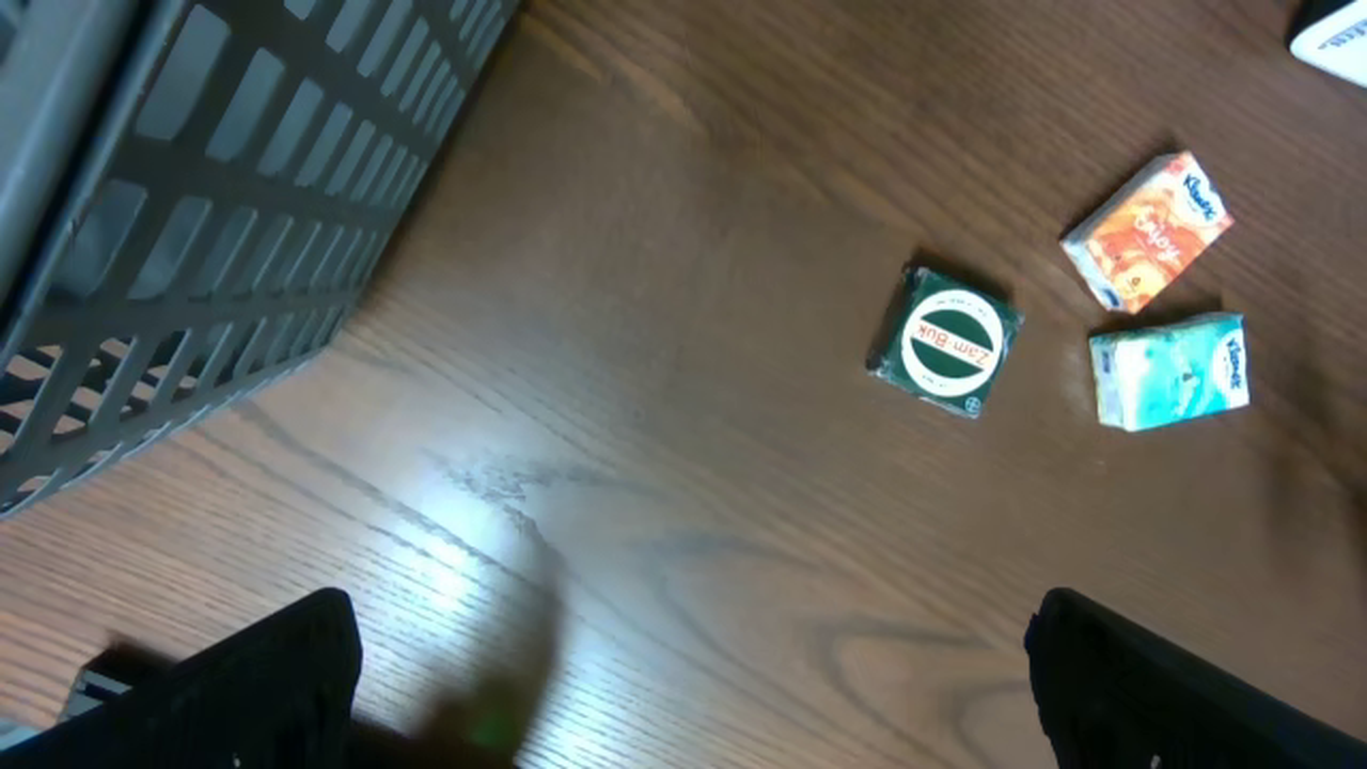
Width-wise, the green packet seen at (943,351) comes in at 6.3 cm.
Along the camera's viewing axis, the green packet seen at (943,351) is 36.3 cm out.
